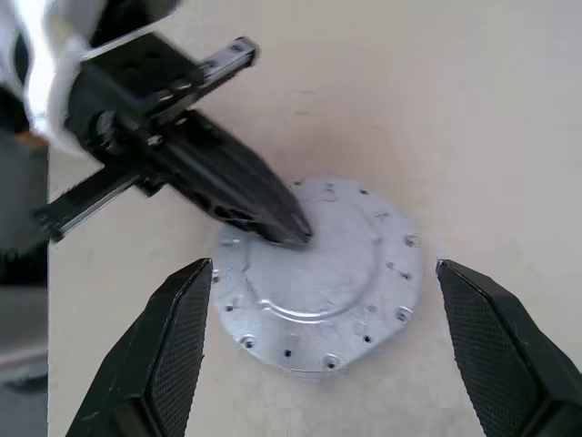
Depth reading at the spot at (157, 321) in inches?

2.8

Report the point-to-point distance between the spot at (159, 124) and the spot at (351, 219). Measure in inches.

3.6

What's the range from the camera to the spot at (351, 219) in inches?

6.5

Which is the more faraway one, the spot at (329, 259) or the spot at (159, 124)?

spot at (329, 259)

